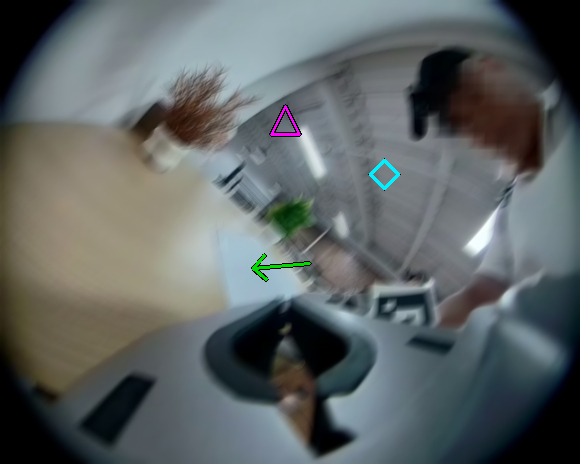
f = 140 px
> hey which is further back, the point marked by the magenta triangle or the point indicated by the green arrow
The point marked by the magenta triangle.
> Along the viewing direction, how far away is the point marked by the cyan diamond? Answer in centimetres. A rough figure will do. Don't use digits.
Two hundred twenty-five centimetres.
